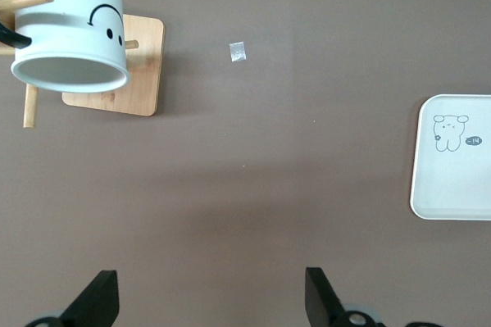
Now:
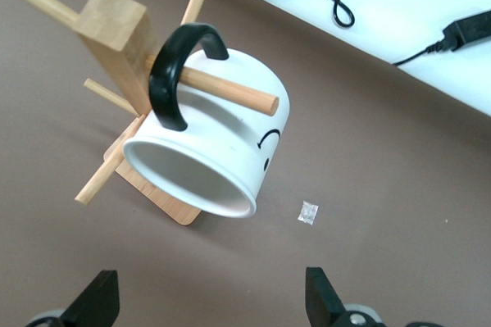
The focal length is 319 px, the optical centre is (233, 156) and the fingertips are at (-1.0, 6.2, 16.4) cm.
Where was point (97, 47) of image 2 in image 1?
out of view
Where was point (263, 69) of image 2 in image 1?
out of view
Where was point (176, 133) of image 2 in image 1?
[28, 47]
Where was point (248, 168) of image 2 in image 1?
[91, 43]
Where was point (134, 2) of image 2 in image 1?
out of view
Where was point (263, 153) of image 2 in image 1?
[99, 27]
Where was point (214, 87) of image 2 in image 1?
[12, 3]
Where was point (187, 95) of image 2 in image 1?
[18, 18]
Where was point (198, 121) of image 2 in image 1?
[36, 31]
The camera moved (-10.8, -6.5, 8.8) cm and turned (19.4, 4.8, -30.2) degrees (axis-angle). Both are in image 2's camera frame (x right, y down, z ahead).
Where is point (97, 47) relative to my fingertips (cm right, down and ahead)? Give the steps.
Same point in image 1: out of view, so can't triangulate
Depth by eye ≈ 15.4 cm
Right of the camera = (x - centre x) × depth / focal length = (97 - 233) × 15.4 / 319 = -6.6 cm
Down from the camera = (y - centre y) × depth / focal length = (47 - 156) × 15.4 / 319 = -5.3 cm
From the fingertips = (right, down, depth) - fingertips = (-6.6, -5.3, 15.4) - (-1.0, 6.2, 16.4) = (-5.6, -11.5, -1.0) cm
Would closing now pinch that exact spot? no
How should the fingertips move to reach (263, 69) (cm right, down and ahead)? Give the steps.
Same point in image 1: out of view, so can't triangulate
Depth by eye ≈ 20.6 cm
Right of the camera = (x - centre x) × depth / focal length = (263 - 233) × 20.6 / 319 = 1.9 cm
Down from the camera = (y - centre y) × depth / focal length = (69 - 156) × 20.6 / 319 = -5.6 cm
From the fingertips = (right, down, depth) - fingertips = (1.9, -5.6, 20.6) - (-1.0, 6.2, 16.4) = (2.9, -11.8, 4.2) cm
Would closing now pinch that exact spot? no
